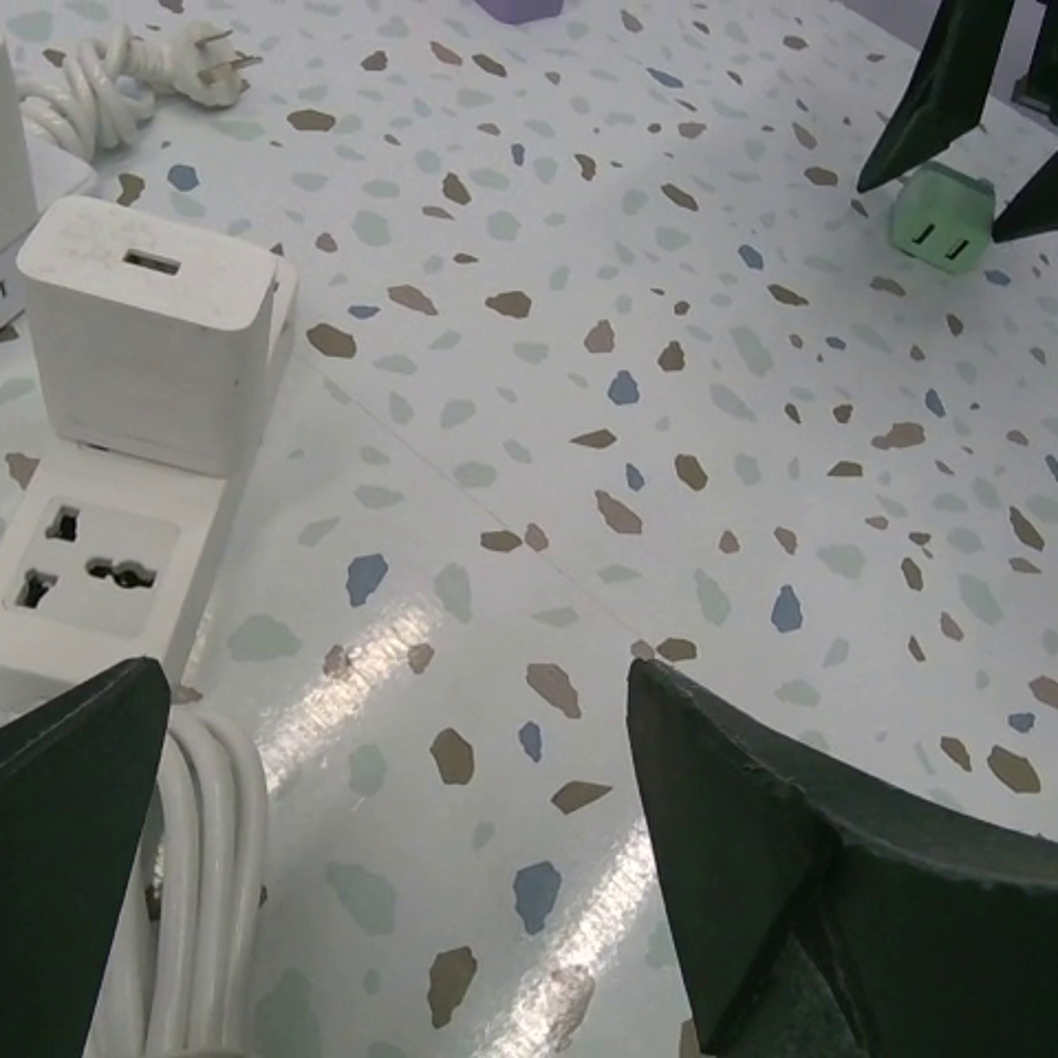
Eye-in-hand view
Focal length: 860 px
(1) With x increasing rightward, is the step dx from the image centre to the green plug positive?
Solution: yes
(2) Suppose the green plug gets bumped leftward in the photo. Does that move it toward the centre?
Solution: yes
